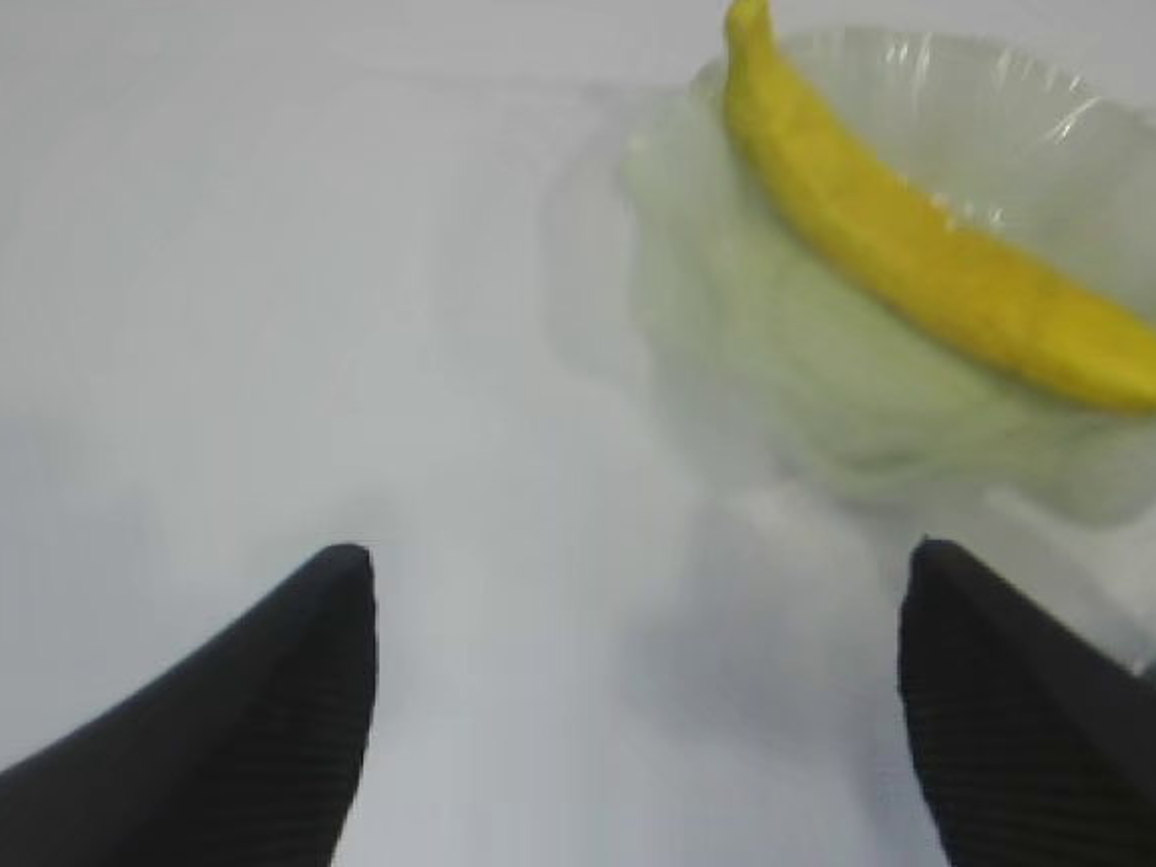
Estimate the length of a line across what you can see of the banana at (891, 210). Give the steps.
Physical size ≈ 18.4 cm
Opposite edges: (729, 72), (1128, 412)
Apparent size = √((1128 - 729)² + (412 - 72)²) = 524 px
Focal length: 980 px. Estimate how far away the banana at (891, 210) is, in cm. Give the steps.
Depth = focal length · physical size / apparent size = 980 · 18.4 / 524 = 34.4 cm
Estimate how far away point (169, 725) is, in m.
0.079
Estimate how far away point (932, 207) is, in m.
0.369
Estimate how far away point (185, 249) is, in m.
0.368
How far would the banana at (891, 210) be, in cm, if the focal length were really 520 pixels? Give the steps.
Depth = focal length · physical size / apparent size = 520 · 18.4 / 524 = 18.3 cm
